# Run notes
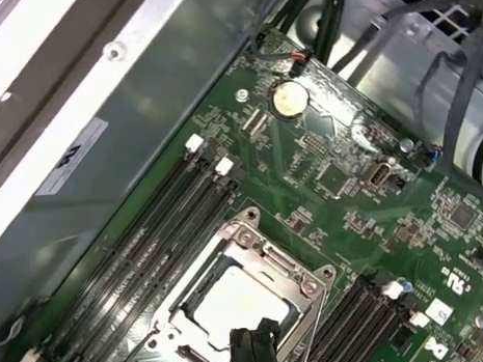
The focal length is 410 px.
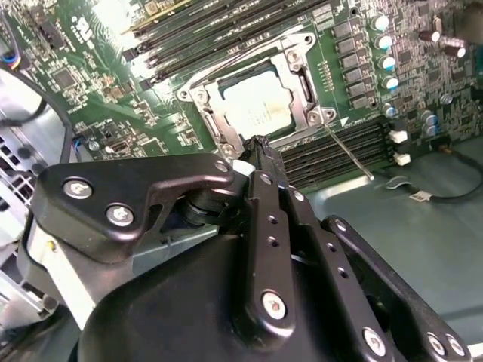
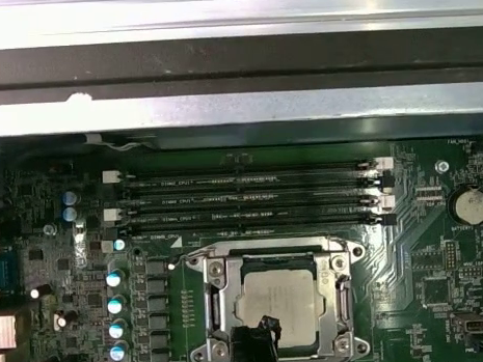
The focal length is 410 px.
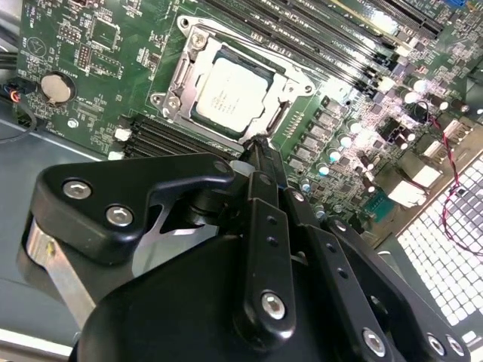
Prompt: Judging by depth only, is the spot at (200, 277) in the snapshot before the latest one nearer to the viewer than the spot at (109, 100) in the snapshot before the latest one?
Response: no

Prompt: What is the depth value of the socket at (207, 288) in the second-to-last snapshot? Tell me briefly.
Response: 0.232 m, roughly.

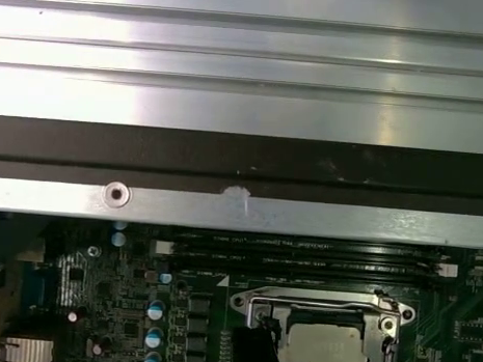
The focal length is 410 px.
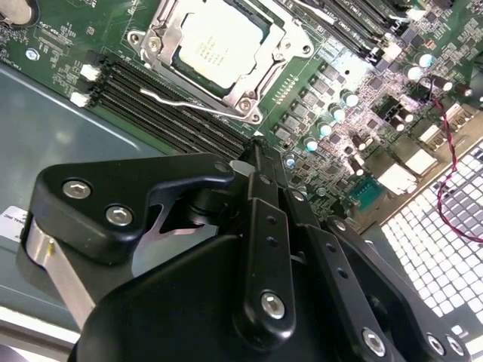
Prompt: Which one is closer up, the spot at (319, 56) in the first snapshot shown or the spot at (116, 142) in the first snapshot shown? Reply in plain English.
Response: Should be the spot at (116, 142) in the first snapshot shown.

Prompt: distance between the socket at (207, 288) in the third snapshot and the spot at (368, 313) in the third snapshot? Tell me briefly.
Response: Straight line: 0.095 m.

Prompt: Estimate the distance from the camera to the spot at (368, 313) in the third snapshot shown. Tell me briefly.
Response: Approximately 0.242 m.

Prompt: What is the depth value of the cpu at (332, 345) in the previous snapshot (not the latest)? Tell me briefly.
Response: Roughly 0.223 m from the viewpoint.

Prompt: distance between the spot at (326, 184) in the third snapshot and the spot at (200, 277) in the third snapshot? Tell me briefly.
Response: 0.090 m

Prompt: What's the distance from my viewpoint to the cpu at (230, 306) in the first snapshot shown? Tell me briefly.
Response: Maybe 0.232 m.

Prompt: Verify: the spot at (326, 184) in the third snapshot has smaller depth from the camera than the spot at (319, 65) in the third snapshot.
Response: no

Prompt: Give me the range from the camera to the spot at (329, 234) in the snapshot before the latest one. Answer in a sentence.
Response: The spot at (329, 234) in the snapshot before the latest one sits about 0.081 m away.

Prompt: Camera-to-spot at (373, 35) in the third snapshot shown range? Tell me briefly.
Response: 0.089 m or so.

